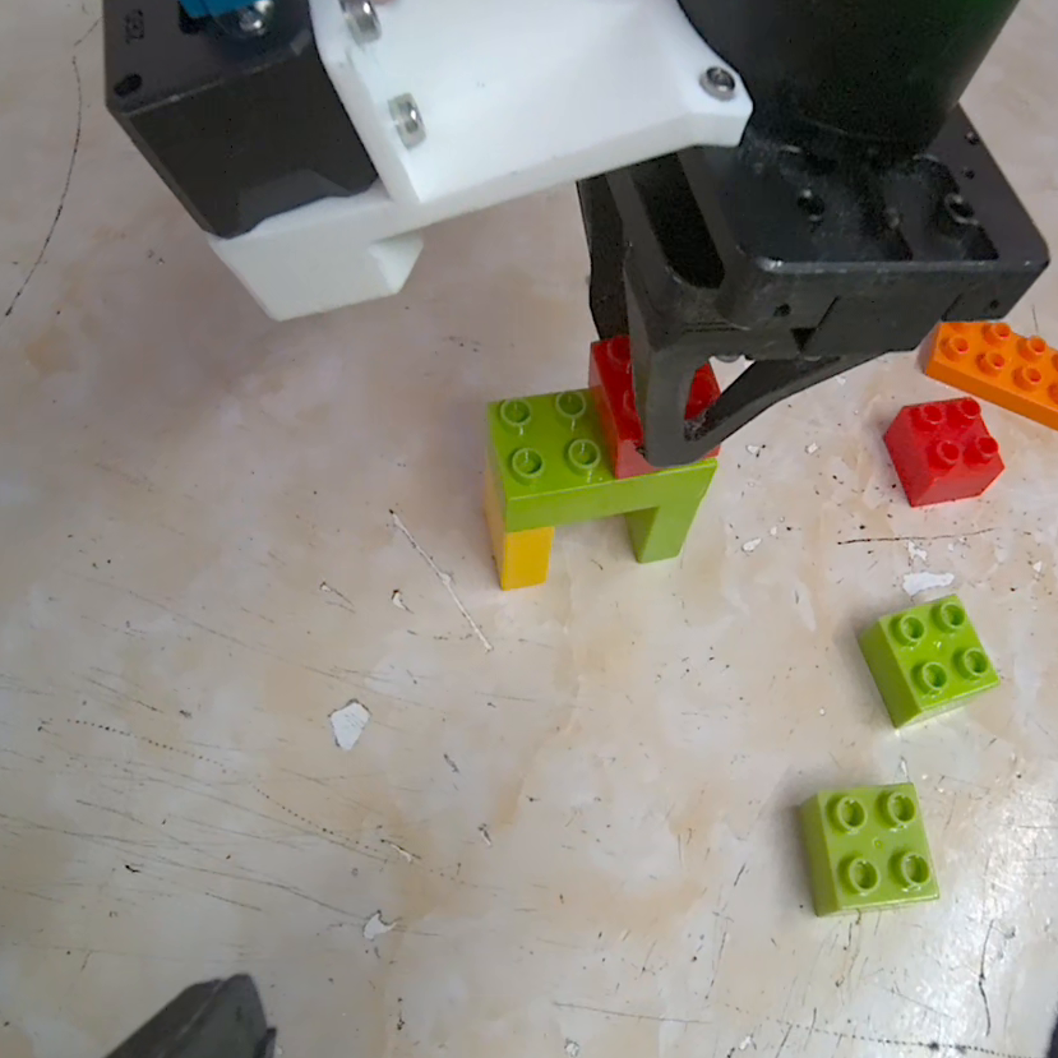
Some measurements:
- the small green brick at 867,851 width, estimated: 4 cm
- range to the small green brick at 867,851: 25 cm
